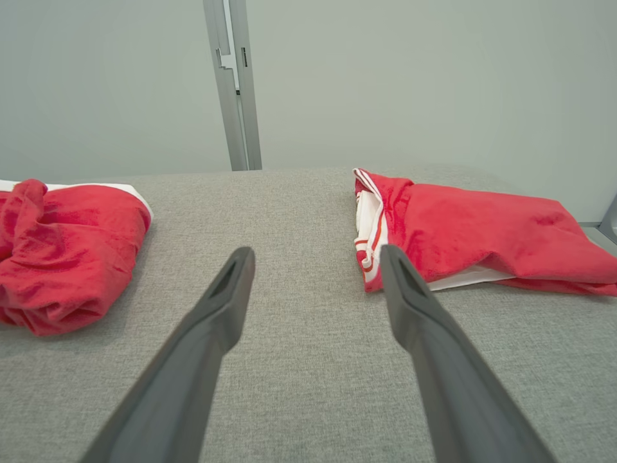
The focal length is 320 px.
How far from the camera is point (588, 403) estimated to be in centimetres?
18.5

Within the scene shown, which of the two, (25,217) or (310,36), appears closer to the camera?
(25,217)

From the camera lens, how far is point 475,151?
29.80 inches

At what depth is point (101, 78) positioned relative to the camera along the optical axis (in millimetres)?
640

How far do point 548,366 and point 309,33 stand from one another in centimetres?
66.0

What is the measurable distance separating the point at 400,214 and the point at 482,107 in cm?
57.2

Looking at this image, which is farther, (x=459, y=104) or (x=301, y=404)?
(x=459, y=104)

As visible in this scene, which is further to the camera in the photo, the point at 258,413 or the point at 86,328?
the point at 86,328

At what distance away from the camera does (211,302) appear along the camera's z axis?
0.084 m

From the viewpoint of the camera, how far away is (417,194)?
31.2 centimetres

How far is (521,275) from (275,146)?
61.6 centimetres

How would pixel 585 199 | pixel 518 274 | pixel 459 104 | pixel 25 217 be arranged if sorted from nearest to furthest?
pixel 25 217, pixel 518 274, pixel 459 104, pixel 585 199

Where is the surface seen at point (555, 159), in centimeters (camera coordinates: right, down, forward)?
(60.3, -17.5, 76.5)

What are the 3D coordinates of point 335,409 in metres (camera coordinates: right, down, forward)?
(0.015, 0.103, 0.181)

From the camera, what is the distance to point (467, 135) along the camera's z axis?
736mm

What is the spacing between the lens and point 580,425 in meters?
0.176

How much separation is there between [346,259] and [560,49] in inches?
28.40

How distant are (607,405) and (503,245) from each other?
0.116 meters

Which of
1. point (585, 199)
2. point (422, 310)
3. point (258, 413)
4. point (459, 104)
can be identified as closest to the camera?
point (422, 310)

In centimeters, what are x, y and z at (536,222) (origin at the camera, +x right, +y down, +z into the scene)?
(21.0, -0.9, 29.1)

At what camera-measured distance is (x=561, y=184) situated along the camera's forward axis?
0.801m

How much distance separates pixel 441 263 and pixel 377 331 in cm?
7.1

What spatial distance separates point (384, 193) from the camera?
32.4cm
